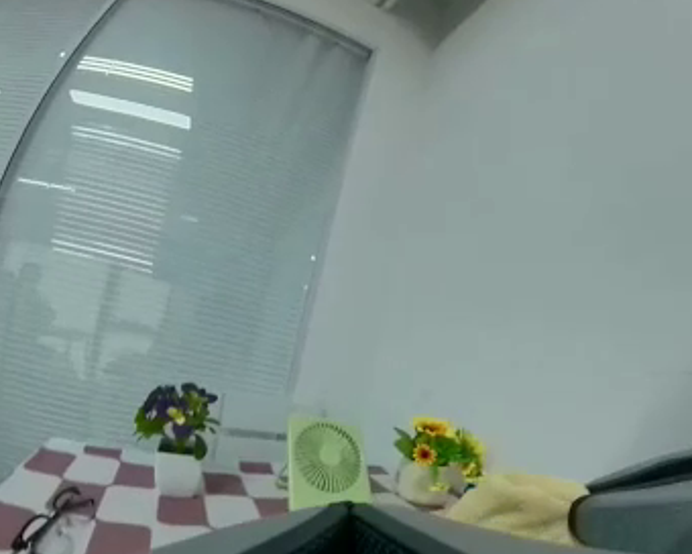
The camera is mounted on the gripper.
<question>Let me know the depth of point (542, 280). Report lengths in centimeters. Roughly is fine.</question>
<answer>58 cm.</answer>
<question>If I'm looking through this camera, how far away is point (316, 420) in centimeters? Roughly is fine.</question>
<answer>44 cm.</answer>
<question>Point (78, 493) or point (359, 508): which one is nearer the camera?</question>
<answer>Point (359, 508).</answer>
<question>i need the depth for point (285, 552)
Report lengths in centimeters. Roughly is fine.</question>
<answer>6 cm.</answer>
